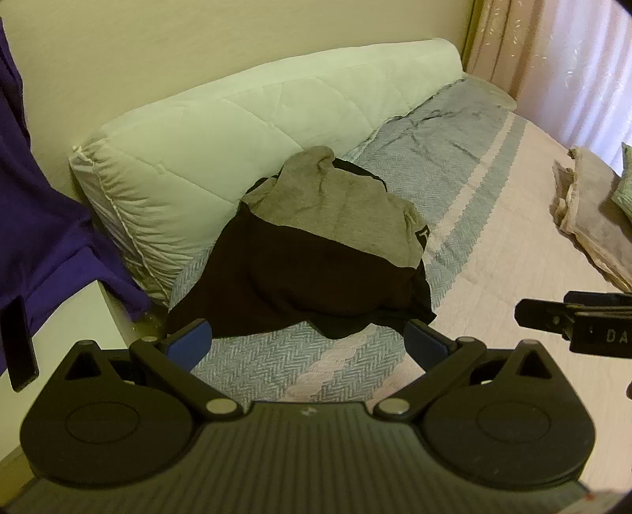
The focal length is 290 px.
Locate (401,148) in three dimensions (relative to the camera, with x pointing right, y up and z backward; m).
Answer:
(0.249, 0.300, -0.758)

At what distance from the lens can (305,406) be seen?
62 mm

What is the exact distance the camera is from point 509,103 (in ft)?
3.66

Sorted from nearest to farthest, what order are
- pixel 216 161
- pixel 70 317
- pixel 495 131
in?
pixel 70 317 < pixel 216 161 < pixel 495 131

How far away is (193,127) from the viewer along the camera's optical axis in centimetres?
45.3

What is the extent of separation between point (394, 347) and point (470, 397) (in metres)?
0.44

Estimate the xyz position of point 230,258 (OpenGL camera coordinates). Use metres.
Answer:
(-0.149, -0.005, -0.516)

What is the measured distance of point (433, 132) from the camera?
0.81 m

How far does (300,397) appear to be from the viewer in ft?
1.37

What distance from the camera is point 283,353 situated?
0.46 metres

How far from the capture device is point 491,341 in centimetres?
48.2

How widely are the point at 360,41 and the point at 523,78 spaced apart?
1.27 meters

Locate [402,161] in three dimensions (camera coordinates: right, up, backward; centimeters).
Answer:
(24.0, 25.1, -73.2)

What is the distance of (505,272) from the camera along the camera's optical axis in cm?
57.3

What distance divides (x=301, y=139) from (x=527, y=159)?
33.96 inches

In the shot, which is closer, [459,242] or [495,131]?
[459,242]

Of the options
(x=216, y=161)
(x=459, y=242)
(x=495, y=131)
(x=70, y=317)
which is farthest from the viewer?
(x=495, y=131)

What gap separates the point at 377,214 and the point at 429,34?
1084 millimetres

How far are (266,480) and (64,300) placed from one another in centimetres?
52.8

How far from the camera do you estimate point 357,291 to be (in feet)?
1.55

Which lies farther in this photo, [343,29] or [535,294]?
[343,29]

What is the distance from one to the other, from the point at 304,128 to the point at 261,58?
0.21m

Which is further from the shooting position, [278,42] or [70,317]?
[278,42]
